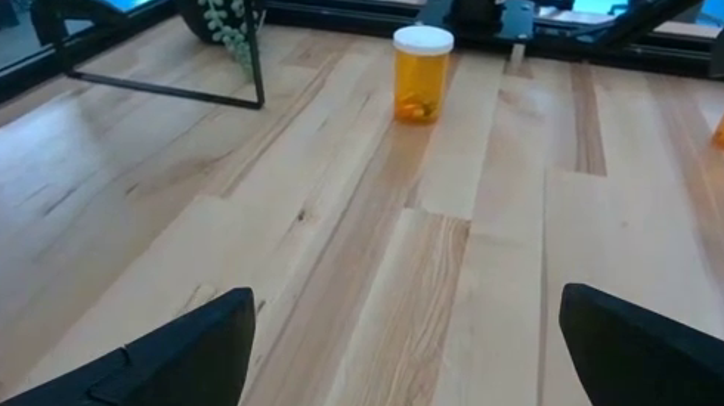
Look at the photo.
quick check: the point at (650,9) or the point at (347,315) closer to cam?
The point at (347,315)
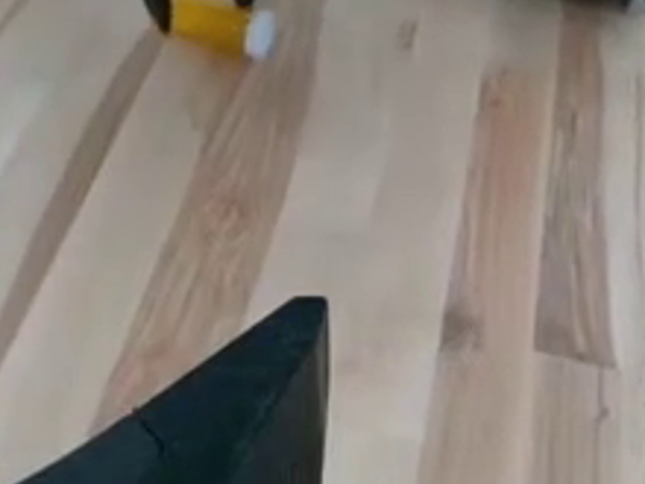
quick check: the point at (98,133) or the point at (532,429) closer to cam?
The point at (532,429)
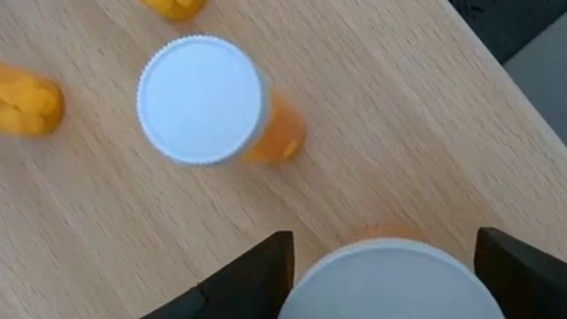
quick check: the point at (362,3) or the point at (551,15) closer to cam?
The point at (362,3)
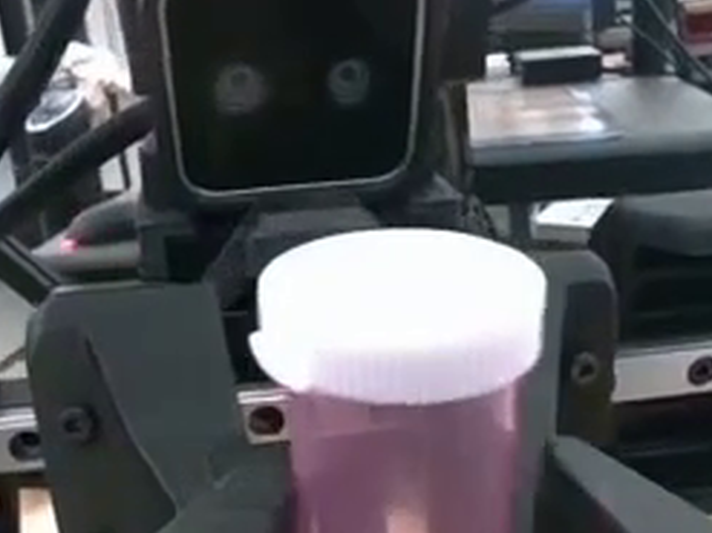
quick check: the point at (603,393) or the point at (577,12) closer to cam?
The point at (603,393)
